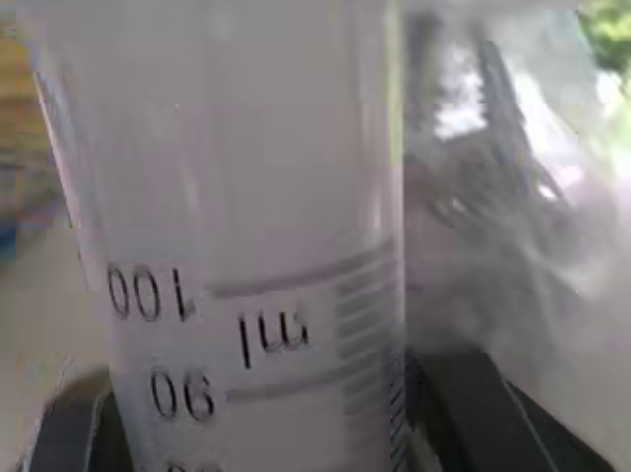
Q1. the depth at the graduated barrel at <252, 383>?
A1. The range from the camera to the graduated barrel at <252, 383> is 72mm.

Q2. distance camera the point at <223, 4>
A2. The distance between the lens and the point at <223, 4> is 67mm.

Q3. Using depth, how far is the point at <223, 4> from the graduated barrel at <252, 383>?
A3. The point at <223, 4> and the graduated barrel at <252, 383> are 34mm apart.

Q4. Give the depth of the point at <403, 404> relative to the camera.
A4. Seen from the camera, the point at <403, 404> lies at a depth of 82mm.

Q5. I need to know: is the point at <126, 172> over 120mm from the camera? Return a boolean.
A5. False

